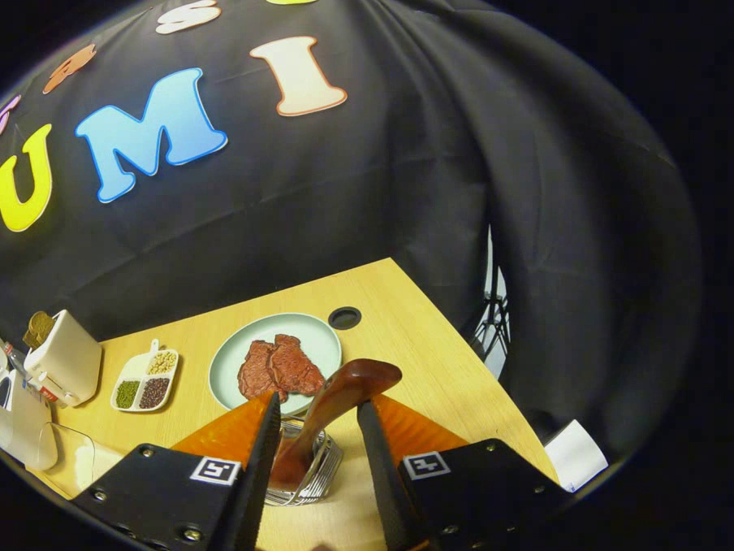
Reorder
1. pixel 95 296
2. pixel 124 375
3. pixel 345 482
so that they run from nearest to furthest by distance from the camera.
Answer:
1. pixel 345 482
2. pixel 124 375
3. pixel 95 296

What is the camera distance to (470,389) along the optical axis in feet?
0.89

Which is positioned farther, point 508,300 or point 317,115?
point 508,300

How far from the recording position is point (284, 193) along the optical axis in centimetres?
50.2

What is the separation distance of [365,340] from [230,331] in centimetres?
24.3

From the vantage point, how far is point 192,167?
0.40 m

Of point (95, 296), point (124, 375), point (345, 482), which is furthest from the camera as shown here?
point (95, 296)

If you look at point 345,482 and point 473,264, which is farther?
point 473,264

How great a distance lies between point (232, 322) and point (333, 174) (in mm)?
398

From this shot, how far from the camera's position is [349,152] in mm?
508

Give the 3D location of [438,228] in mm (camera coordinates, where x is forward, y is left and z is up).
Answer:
(631, -183, 131)

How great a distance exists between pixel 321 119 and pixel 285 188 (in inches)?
7.50

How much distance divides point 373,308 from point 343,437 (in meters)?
0.24

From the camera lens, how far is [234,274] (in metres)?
0.54

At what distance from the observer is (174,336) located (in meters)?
0.41

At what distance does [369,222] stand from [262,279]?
290mm

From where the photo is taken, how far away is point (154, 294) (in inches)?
18.67

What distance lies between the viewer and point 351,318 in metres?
0.41

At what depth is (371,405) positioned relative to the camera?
0.403ft

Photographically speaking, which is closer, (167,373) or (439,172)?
(167,373)

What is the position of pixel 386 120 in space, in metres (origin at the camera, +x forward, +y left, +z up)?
(0.498, -0.065, 0.395)

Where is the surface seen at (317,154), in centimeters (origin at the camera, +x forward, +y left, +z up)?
(48.9, 9.1, 28.7)

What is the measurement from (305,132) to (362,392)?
0.54 m
